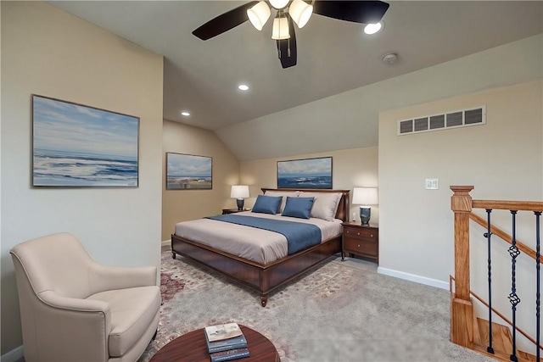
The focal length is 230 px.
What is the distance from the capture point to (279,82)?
319 centimetres

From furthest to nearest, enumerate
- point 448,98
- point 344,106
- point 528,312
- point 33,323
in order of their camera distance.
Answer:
point 344,106 > point 448,98 > point 528,312 > point 33,323

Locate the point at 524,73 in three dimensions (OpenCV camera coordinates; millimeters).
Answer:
(2573, -1095, 2305)

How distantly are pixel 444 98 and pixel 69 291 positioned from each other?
417 centimetres

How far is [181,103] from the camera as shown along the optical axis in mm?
3922

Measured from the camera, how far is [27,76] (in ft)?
5.78

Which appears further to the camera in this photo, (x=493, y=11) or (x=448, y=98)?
(x=448, y=98)

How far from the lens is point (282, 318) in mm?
2178

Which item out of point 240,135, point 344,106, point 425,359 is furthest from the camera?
point 240,135

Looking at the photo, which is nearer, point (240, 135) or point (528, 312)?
point (528, 312)

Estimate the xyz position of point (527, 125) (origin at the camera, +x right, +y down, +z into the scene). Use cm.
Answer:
(262, -56, 232)

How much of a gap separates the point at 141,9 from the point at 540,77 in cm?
381

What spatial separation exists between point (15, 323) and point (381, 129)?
14.1 feet

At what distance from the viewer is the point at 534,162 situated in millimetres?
2281

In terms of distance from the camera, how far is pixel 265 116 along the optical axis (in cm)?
459

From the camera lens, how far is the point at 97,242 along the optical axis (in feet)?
6.93

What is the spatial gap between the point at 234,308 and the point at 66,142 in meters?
2.19

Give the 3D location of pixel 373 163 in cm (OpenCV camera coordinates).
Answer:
(186, -32, 412)

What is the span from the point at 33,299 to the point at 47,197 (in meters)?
0.83

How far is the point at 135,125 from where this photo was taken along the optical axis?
92.9 inches

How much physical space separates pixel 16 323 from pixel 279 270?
2220 mm

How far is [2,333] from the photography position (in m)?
1.63

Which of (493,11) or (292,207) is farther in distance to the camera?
(292,207)
